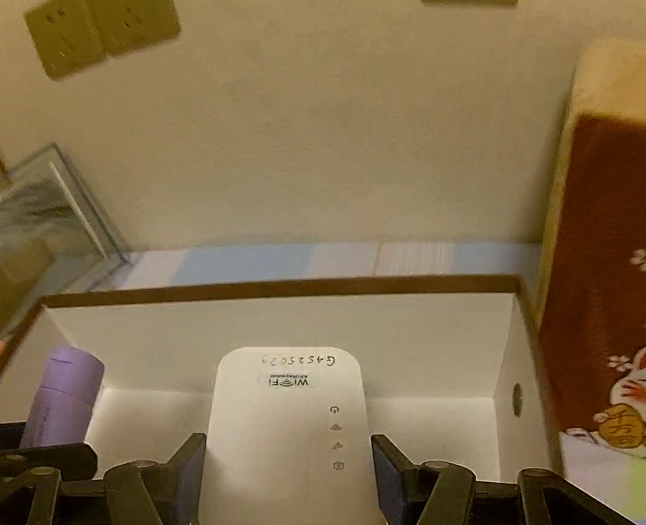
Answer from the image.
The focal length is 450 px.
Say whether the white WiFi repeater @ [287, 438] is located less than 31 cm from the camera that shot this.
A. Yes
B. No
A.
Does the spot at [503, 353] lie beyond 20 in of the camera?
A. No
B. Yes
A.
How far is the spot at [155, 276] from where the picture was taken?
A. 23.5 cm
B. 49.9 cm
B.
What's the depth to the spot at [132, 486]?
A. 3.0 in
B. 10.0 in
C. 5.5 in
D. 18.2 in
A.
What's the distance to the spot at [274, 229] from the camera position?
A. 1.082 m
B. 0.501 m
B.
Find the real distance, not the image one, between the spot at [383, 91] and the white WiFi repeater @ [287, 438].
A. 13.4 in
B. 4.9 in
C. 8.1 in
A.
